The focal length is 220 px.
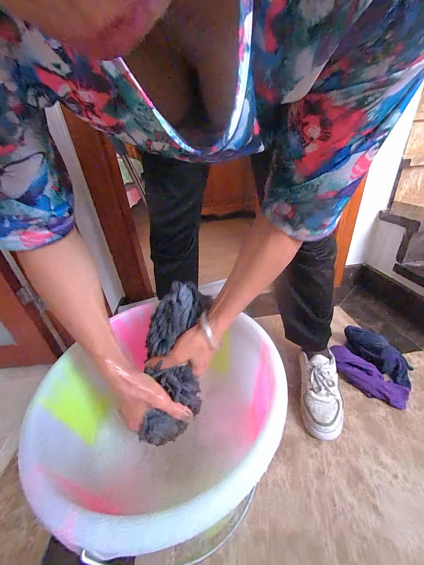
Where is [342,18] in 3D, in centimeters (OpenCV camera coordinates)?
(7.0, -14.1, 11.7)

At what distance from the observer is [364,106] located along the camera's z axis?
0.542 ft

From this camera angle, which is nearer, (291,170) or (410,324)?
(291,170)

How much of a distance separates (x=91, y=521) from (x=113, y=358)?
15.2 cm

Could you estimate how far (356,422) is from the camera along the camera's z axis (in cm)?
52.5

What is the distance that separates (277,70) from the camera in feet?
0.491

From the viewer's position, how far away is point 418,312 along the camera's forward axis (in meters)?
0.733

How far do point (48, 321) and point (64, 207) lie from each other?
23.09 inches

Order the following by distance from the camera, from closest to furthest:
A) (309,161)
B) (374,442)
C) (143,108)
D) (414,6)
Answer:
(414,6) → (143,108) → (309,161) → (374,442)

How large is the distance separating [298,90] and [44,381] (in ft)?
1.431

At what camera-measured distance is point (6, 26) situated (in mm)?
124

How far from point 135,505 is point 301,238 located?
437 millimetres

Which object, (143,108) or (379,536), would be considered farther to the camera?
(379,536)

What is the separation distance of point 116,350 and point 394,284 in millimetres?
954

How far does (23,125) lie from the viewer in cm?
18.9

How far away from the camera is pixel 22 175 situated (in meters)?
0.211

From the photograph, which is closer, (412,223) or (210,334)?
(210,334)

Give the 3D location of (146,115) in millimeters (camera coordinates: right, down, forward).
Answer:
(-51, -131, 173)

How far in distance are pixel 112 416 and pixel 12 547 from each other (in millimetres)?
297

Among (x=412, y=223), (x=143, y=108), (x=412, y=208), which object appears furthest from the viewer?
(x=412, y=208)

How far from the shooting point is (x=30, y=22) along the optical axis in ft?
0.406

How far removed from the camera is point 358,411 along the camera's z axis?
54.4cm

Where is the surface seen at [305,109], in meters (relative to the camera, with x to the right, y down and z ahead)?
(0.078, -0.145, 0.184)
